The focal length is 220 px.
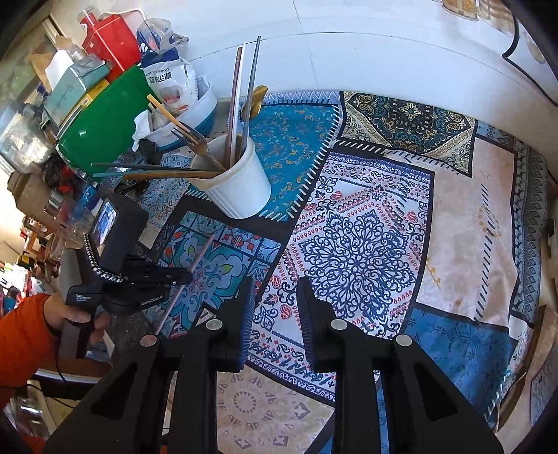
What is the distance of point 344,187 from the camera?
0.28 metres

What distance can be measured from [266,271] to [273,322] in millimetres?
64

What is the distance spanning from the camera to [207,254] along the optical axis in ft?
0.99

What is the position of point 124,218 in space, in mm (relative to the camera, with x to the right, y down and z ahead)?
(-125, -10, 151)

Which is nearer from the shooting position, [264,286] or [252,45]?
[264,286]

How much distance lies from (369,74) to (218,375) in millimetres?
481

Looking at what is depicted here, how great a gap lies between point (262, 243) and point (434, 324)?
0.24m

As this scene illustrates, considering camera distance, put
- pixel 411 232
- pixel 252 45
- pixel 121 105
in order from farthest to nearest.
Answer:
pixel 121 105
pixel 252 45
pixel 411 232

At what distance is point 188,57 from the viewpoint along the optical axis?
13.52 inches

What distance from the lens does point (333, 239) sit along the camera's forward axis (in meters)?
0.26

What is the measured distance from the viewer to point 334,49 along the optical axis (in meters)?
0.24

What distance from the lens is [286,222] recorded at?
11.20 inches

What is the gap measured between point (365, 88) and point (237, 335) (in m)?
0.38

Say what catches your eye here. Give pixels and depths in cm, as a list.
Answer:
- fork (195,138): 25.5 cm

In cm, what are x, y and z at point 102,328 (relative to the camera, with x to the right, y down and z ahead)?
(-19.7, 11.3, 17.0)

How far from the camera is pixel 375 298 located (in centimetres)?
20.7

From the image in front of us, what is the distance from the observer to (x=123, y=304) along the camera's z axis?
0.16 meters

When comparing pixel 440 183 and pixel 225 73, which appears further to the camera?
pixel 225 73
